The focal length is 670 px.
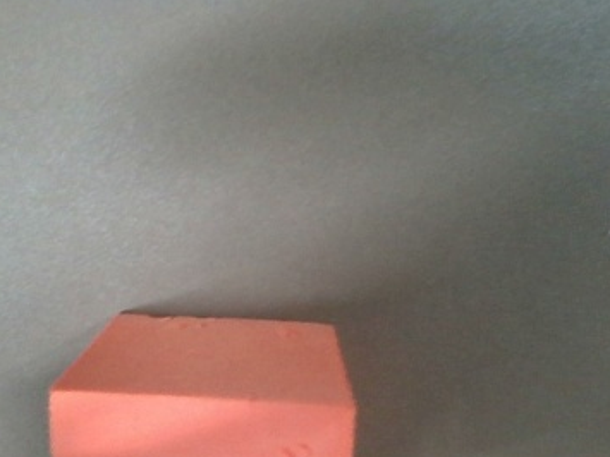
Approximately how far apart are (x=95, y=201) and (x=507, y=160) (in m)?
0.111

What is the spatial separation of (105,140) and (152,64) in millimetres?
24

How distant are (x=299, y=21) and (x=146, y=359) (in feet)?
0.310

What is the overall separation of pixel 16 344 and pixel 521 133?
0.498 feet

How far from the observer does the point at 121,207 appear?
0.182 m

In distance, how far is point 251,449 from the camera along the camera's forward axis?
0.130 meters

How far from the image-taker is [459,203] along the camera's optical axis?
186 mm

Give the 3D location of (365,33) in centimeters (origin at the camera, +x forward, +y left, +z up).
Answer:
(17.9, -1.5, 4.9)

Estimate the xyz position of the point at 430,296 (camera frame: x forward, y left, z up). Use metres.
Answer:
(0.189, -0.034, -0.019)

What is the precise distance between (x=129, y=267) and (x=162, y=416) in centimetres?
6.6

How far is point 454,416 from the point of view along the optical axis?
19.4cm

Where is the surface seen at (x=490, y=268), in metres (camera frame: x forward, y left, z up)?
(0.189, -0.050, -0.011)

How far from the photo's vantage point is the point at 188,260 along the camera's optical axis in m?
0.185

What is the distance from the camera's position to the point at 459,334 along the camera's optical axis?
0.627ft

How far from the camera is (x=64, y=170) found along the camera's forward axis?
0.179m

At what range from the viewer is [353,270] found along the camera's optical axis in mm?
187

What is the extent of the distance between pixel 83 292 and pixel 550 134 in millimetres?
133

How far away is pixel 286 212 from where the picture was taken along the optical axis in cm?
18.4
